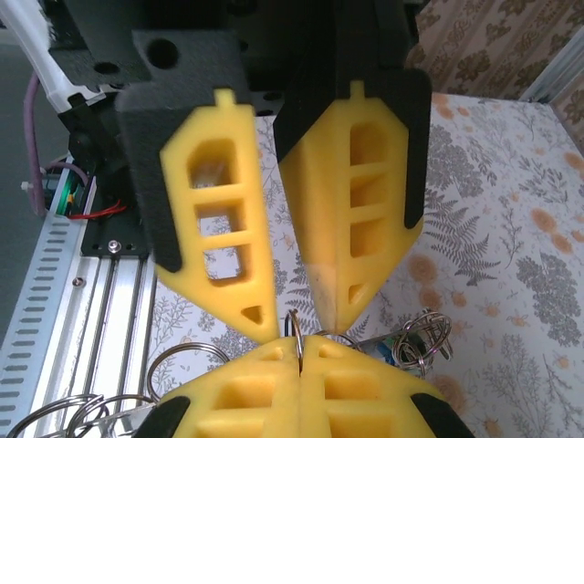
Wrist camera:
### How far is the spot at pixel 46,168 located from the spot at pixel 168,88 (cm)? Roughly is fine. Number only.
46

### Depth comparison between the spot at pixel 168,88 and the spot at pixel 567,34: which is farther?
spot at pixel 567,34

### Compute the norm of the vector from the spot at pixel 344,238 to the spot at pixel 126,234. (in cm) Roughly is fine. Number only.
37

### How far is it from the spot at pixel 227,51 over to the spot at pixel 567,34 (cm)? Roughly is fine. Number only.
84

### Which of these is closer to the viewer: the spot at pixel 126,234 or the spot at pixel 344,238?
spot at pixel 344,238

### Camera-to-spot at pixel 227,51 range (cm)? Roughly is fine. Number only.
7

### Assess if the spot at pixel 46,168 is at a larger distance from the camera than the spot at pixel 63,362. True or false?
True.

